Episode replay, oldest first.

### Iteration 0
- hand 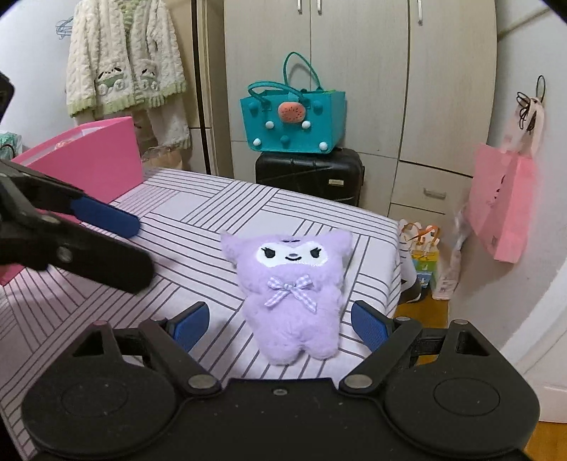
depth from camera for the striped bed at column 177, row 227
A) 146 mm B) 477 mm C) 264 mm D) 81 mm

C)

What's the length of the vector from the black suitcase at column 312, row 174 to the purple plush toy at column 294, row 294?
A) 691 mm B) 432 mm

A)

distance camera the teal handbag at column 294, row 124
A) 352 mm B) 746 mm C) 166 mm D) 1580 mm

B)

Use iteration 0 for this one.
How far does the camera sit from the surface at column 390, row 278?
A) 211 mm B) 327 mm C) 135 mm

A)


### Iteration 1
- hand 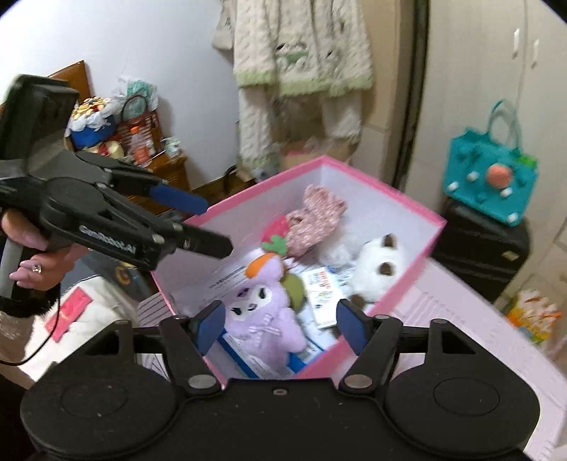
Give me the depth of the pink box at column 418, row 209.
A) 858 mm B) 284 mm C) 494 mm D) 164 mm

B)

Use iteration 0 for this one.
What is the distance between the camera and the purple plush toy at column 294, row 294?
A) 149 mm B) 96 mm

A)

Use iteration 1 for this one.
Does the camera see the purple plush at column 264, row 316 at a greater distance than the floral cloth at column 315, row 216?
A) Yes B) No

B)

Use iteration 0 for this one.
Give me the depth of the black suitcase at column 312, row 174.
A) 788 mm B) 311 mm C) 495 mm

A)

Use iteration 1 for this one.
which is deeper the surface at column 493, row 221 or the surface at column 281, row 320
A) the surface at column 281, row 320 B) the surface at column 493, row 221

B)

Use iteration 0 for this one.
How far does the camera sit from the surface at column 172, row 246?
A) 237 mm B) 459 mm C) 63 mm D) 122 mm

A)

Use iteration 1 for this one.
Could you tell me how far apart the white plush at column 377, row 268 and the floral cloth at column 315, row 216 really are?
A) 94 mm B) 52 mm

A)

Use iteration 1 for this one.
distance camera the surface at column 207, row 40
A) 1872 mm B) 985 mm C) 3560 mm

B)

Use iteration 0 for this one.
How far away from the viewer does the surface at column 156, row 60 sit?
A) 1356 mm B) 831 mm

B)

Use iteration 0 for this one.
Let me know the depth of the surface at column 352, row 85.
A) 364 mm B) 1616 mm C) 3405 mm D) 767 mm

D)

